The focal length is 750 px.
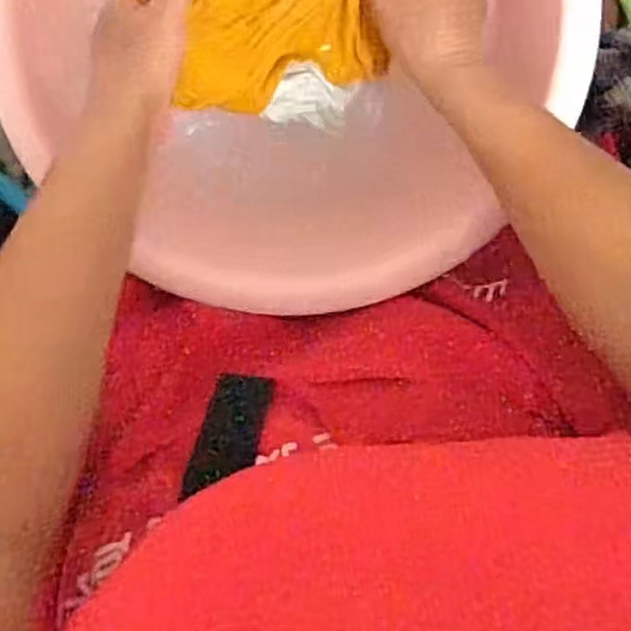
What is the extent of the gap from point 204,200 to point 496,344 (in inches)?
9.70

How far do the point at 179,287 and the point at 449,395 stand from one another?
0.244 m

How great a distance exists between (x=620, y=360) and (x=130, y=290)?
0.914 feet

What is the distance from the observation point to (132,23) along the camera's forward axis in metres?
0.406

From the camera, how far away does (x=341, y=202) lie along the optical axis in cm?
57.4

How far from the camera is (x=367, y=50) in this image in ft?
1.659

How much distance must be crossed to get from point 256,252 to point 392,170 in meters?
0.123

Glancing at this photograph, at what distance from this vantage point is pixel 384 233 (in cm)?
57.6

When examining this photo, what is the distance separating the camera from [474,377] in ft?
1.380

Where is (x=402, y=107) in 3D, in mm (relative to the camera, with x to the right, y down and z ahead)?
(64, -156, 537)

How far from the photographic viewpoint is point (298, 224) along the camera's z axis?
58.1 centimetres

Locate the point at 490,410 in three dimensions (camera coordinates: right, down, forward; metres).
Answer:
(0.084, 0.041, 0.395)

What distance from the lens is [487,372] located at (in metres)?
0.421

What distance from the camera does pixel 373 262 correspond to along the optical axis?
0.583 m

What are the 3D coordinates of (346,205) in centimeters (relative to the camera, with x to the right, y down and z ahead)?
(2.3, -8.8, 57.5)

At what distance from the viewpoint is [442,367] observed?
0.431 m
